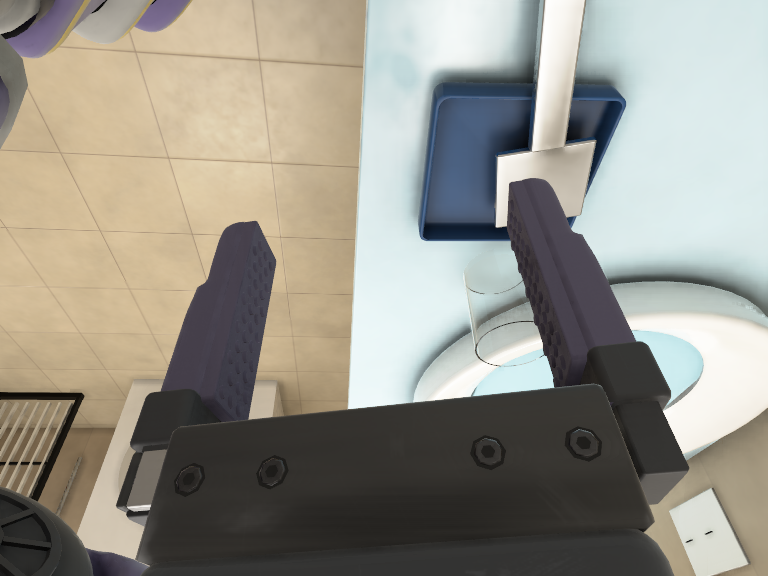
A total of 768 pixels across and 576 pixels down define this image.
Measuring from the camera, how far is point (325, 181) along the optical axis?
1427mm

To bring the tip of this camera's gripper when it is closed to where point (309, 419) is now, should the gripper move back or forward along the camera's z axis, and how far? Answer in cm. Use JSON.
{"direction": "back", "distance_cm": 5.7}

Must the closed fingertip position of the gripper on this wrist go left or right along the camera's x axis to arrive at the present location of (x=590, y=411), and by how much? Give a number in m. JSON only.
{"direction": "right", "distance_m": 0.030}

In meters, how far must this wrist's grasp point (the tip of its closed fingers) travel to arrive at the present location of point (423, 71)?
0.220

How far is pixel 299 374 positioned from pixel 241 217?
1.016 metres

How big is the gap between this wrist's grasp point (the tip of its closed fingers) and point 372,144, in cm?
23.5

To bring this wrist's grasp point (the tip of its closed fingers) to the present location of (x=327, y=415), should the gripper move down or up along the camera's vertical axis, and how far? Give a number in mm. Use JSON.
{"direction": "down", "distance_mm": 38}

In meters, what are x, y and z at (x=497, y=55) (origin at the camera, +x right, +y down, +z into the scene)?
(0.075, -0.153, 0.301)

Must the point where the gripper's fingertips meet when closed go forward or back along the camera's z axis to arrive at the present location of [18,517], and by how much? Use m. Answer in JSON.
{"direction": "forward", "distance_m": 0.026}

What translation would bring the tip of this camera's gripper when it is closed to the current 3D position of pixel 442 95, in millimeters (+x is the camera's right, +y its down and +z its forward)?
(38, -108, 169)

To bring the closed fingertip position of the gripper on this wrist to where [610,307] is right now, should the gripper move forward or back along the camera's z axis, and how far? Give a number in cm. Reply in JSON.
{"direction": "back", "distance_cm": 4.1}

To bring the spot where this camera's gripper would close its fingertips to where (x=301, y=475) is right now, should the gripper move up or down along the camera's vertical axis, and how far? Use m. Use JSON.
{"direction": "down", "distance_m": 0.045}

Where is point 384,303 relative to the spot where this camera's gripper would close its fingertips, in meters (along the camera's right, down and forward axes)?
(0.000, 0.035, 0.360)

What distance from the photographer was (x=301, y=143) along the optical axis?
132.6 centimetres

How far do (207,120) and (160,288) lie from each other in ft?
2.581

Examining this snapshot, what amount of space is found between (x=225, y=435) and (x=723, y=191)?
1.520 ft

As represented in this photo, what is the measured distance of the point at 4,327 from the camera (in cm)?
191.5

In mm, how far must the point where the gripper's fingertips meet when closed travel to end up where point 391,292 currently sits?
348

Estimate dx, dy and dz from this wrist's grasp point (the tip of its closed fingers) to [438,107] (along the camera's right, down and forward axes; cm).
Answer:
(3.6, -10.2, 17.4)

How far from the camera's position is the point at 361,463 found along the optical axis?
0.066 meters
